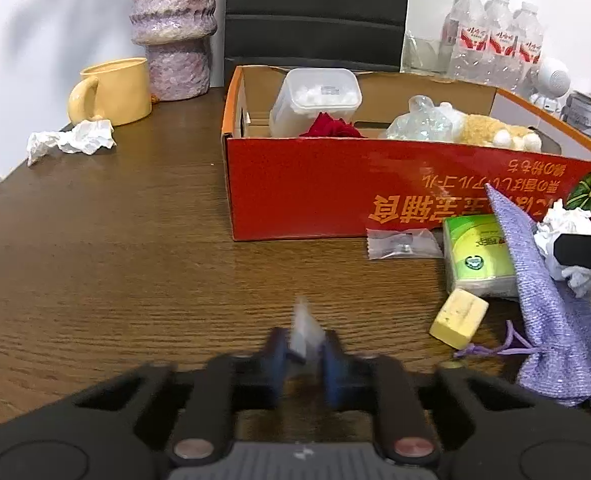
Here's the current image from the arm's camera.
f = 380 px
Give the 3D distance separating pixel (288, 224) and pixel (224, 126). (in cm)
7.2cm
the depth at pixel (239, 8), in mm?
447mm
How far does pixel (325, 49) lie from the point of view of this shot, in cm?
48.9cm
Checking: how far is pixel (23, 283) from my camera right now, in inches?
8.0in
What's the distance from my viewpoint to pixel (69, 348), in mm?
166mm
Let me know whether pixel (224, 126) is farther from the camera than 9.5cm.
Yes
